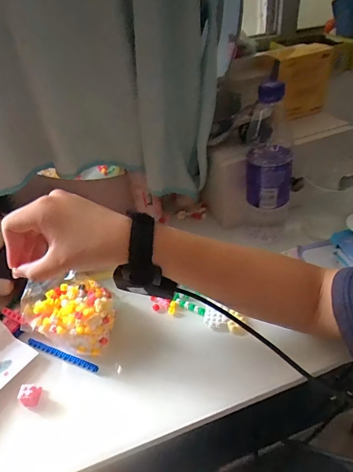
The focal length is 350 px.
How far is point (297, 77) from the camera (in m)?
0.550
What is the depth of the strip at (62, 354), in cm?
41.2
